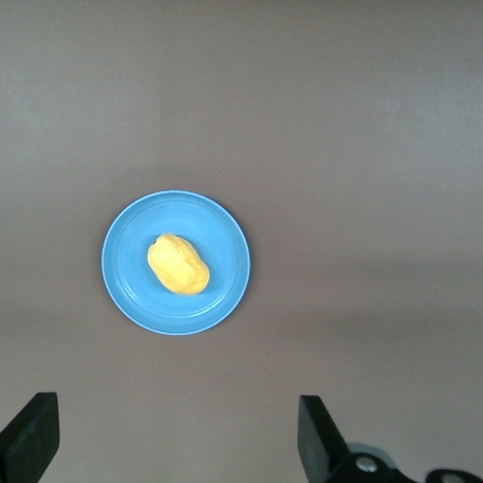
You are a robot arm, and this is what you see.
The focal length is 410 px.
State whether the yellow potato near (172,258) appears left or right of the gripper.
The yellow potato near (172,258) is positioned to the gripper's left.

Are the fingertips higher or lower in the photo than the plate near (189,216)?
In the photo, the fingertips appear lower than the plate near (189,216).

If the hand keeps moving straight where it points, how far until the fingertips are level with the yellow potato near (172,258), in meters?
For the fingertips to be even with the yellow potato near (172,258), the arm must advance 0.355 meters.

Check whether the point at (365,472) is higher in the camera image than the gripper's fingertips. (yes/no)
No.

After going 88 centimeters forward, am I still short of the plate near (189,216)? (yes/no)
No

